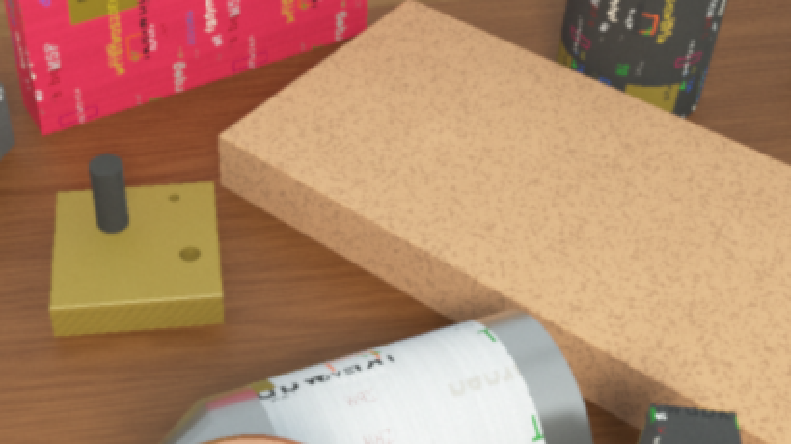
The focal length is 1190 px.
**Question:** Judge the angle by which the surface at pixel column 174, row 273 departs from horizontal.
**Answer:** Approx. 0 degrees

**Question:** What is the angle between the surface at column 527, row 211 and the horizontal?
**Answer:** Approx. 0 degrees

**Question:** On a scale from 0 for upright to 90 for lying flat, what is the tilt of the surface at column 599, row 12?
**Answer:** Approx. 0 degrees

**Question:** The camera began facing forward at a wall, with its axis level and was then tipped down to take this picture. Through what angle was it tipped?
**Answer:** Approx. 44 degrees

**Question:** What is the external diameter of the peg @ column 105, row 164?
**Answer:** Approx. 1.2 centimeters

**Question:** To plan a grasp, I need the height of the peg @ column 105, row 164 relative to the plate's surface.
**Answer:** Approx. 2.9 centimeters

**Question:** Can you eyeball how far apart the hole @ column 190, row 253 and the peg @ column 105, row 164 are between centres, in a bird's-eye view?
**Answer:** Approx. 3.5 centimeters

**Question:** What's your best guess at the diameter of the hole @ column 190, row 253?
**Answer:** Approx. 0.8 centimeters

